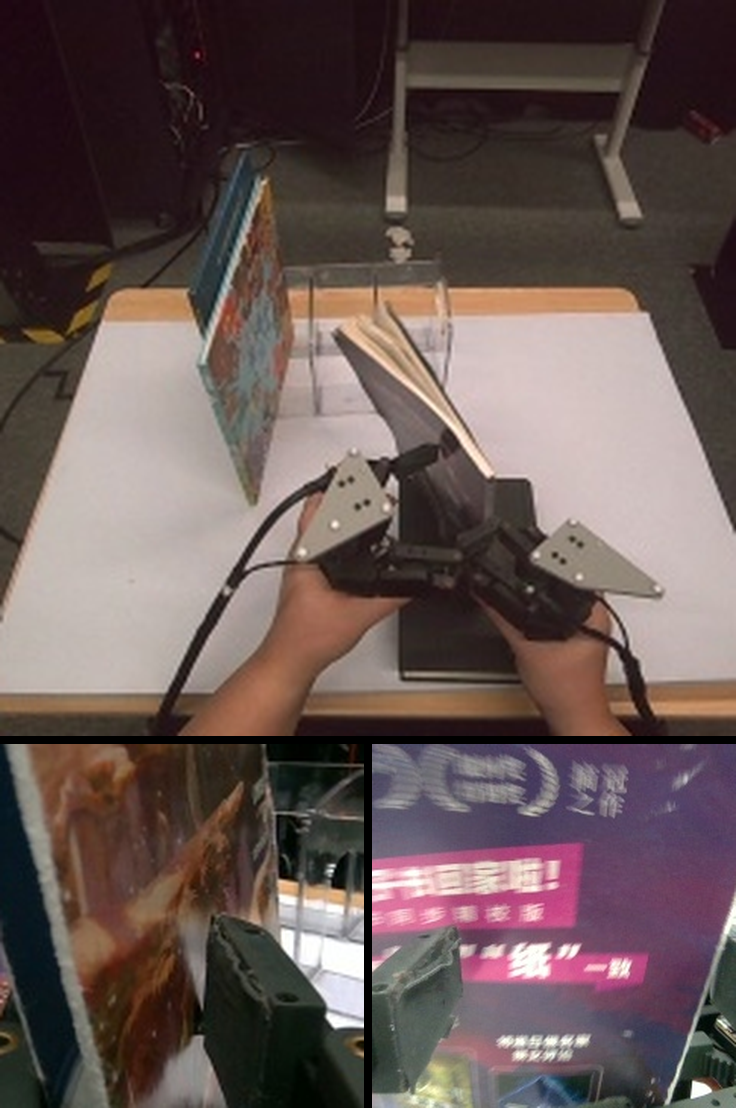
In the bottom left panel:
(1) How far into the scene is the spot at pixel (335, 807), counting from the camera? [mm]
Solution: 356
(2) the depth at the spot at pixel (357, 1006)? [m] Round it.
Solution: 0.35
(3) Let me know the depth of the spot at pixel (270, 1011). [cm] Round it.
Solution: 8
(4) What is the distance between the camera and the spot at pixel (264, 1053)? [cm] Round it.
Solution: 8
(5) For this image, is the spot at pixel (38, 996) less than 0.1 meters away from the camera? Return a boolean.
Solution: True
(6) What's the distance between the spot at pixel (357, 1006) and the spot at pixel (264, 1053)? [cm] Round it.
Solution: 29
